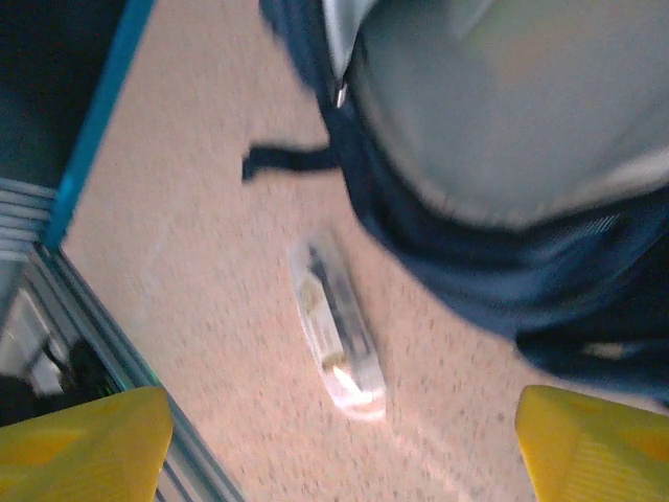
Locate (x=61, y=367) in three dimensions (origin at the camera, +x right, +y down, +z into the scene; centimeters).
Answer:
(-35.9, 14.7, 52.9)

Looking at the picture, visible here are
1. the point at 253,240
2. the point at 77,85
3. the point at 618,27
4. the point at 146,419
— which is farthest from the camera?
the point at 77,85

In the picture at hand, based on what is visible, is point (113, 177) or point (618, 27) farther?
point (113, 177)

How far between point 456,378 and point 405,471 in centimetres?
7.3

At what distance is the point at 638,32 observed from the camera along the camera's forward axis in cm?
21.6

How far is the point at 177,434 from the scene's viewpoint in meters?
0.395

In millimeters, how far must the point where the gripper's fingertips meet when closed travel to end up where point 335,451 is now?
234

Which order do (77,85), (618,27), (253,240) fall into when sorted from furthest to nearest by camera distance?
(77,85) > (253,240) > (618,27)

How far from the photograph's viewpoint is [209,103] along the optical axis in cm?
42.4

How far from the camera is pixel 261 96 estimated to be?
0.382 metres

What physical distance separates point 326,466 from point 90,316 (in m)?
0.375

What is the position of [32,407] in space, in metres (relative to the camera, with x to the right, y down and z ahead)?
(-0.282, 0.142, 0.377)

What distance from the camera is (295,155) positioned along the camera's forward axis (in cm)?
35.0

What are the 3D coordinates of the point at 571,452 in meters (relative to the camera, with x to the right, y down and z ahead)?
(0.042, 0.035, 0.072)

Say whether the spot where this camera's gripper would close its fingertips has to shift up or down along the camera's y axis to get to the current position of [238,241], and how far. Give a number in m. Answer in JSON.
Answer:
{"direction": "up", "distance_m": 0.048}

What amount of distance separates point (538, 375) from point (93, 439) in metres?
0.231

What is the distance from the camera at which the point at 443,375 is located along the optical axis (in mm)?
263

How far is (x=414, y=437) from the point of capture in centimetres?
26.9

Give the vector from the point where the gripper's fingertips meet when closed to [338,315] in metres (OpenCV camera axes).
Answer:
(0.000, 0.008, 0.200)

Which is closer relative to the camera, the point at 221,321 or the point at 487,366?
the point at 487,366

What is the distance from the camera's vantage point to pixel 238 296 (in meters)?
0.370

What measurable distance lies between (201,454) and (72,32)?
0.540 metres

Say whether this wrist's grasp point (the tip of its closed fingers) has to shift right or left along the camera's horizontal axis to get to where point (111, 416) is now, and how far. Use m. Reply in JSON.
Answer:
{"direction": "left", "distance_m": 0.043}

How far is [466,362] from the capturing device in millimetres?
256

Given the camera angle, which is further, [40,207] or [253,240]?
[40,207]

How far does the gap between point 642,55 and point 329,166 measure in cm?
20.6

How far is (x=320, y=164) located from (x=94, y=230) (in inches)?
14.11
